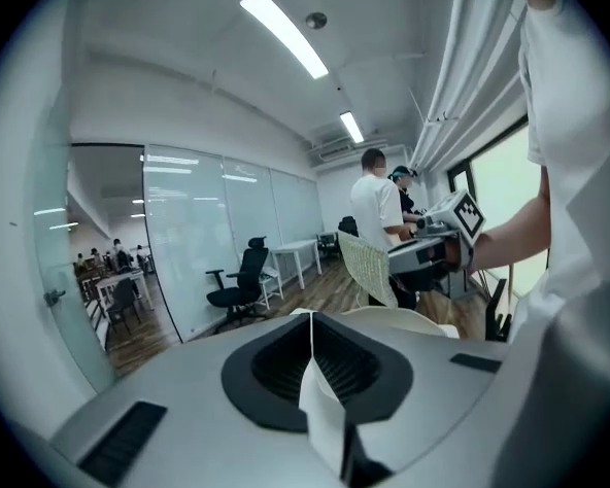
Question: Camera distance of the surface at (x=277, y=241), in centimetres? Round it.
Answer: 319 centimetres

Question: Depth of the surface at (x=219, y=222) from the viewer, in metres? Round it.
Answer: 2.14 metres

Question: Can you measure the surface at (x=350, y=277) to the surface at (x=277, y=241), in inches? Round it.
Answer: 65 inches

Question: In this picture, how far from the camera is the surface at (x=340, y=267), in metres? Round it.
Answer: 3.60 metres

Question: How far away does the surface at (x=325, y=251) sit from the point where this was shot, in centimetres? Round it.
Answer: 428 centimetres

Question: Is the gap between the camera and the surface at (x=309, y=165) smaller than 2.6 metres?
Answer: nope

